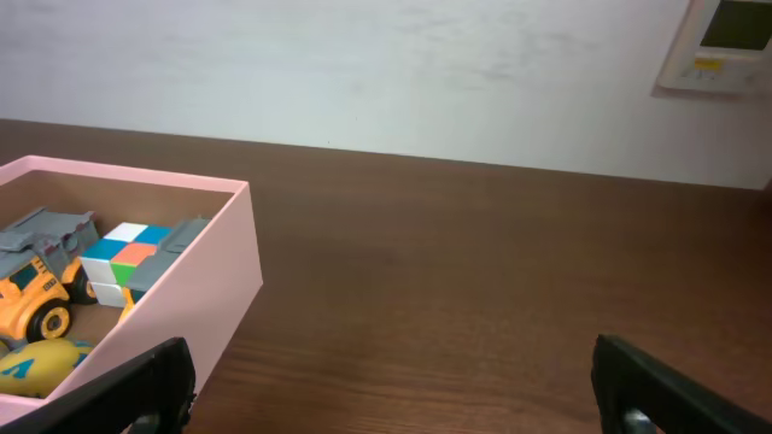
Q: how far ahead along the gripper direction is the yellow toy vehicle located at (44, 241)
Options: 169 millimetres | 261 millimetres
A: 169 millimetres
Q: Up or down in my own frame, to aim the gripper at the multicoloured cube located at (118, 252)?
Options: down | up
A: down
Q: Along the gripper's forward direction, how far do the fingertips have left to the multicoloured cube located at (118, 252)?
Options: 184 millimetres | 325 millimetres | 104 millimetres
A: 184 millimetres
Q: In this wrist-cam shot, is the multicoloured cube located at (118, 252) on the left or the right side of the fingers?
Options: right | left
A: left
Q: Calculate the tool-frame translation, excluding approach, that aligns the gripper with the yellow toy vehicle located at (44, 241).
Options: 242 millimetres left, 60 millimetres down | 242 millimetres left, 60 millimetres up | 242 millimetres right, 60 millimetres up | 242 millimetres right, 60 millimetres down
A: 242 millimetres left, 60 millimetres down
